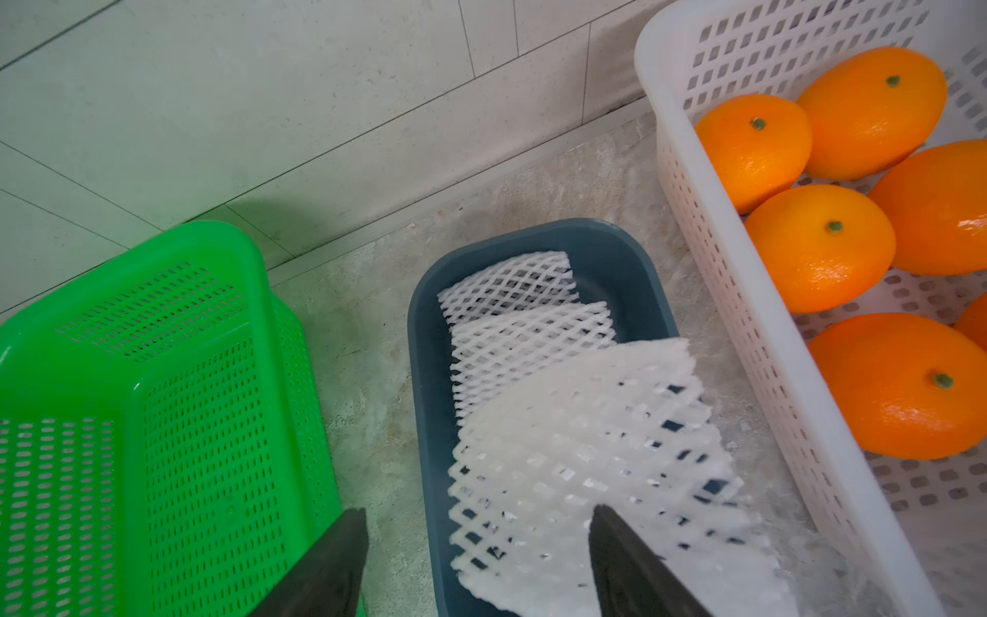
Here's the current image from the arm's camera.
**What's the camera's distance to the bin @ (427, 374)?
A: 0.232m
B: 0.121m
C: 0.445m**
A

**Is the gripper pointing at the bin @ (427, 374) tightly enough, meaning within 0.046m?
A: Yes
B: No**
B

